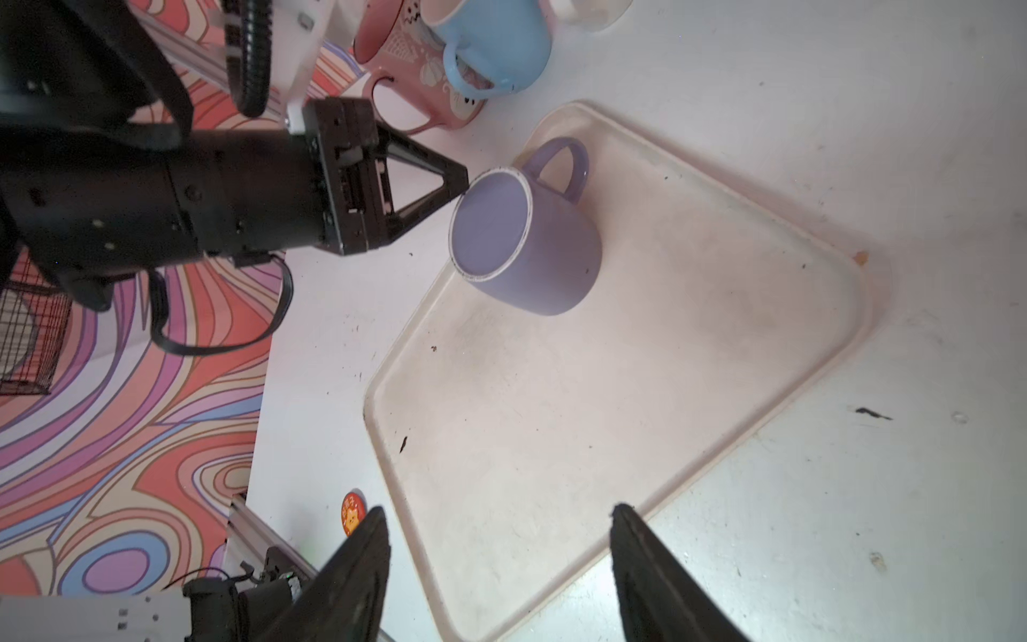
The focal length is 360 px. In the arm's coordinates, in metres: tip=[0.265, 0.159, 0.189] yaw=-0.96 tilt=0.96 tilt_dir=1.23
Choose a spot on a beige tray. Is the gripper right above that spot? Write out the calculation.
Beige tray: pixel (551, 418)
Spot straight below the gripper: (666, 465)
Offset right in the picture ~ -0.081 m
Offset up in the picture ~ 0.027 m
Picture right, in the arm's axes = (cos(yaw), sin(yaw)) = (cos(-0.96), sin(-0.96)) = (0.574, -0.819)
Picture up, in the arm's axes = (-sin(yaw), cos(yaw)) = (0.819, 0.574)
Move = offset right * picture right + offset up * picture up = -0.081 * (0.574, -0.819) + 0.027 * (0.819, 0.574) = (-0.024, 0.082) m
Goal = tip + move = (0.265, 0.159) + (-0.024, 0.082) = (0.241, 0.241) m
Distance to move = sqrt((-0.024)**2 + 0.082**2) = 0.085 m
Lined up (within 0.02 m)? 0.085 >= 0.02, so no
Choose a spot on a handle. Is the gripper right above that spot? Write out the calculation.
Handle: pixel (551, 148)
Spot straight below the gripper: (666, 465)
Offset right in the picture ~ -0.059 m
Offset up in the picture ~ 0.238 m
Picture right, in the arm's axes = (cos(yaw), sin(yaw)) = (cos(-0.96), sin(-0.96)) = (0.574, -0.819)
Picture up, in the arm's axes = (-sin(yaw), cos(yaw)) = (0.819, 0.574)
Move = offset right * picture right + offset up * picture up = -0.059 * (0.574, -0.819) + 0.238 * (0.819, 0.574) = (0.161, 0.185) m
Goal = tip + move = (0.265, 0.159) + (0.161, 0.185) = (0.426, 0.344) m
Distance to move = sqrt(0.161**2 + 0.185**2) = 0.245 m
Lined up (within 0.02 m)? 0.245 >= 0.02, so no
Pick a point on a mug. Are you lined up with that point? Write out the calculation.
Mug: pixel (526, 246)
Spot straight below the gripper: (666, 465)
Offset right in the picture ~ -0.044 m
Offset up in the picture ~ 0.121 m
Picture right, in the arm's axes = (cos(yaw), sin(yaw)) = (cos(-0.96), sin(-0.96)) = (0.574, -0.819)
Picture up, in the arm's axes = (-sin(yaw), cos(yaw)) = (0.819, 0.574)
Move = offset right * picture right + offset up * picture up = -0.044 * (0.574, -0.819) + 0.121 * (0.819, 0.574) = (0.074, 0.105) m
Goal = tip + move = (0.265, 0.159) + (0.074, 0.105) = (0.339, 0.264) m
Distance to move = sqrt(0.074**2 + 0.105**2) = 0.128 m
Lined up (within 0.02 m)? 0.128 >= 0.02, so no
